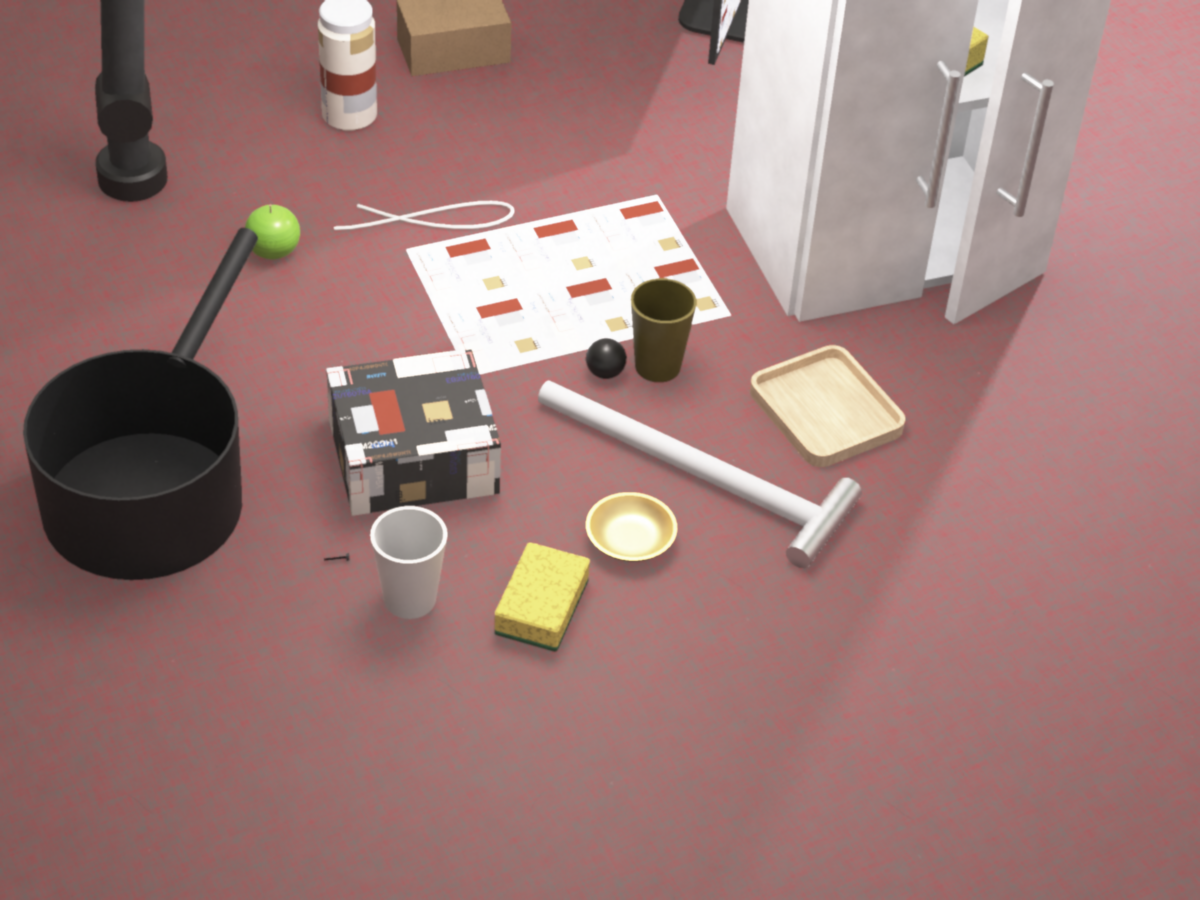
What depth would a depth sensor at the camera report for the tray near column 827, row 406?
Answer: 2.47 m
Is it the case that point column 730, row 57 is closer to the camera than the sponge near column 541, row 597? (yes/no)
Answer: no
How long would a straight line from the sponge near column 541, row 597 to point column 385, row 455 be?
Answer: 0.21 m
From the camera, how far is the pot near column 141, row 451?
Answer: 2.38 m
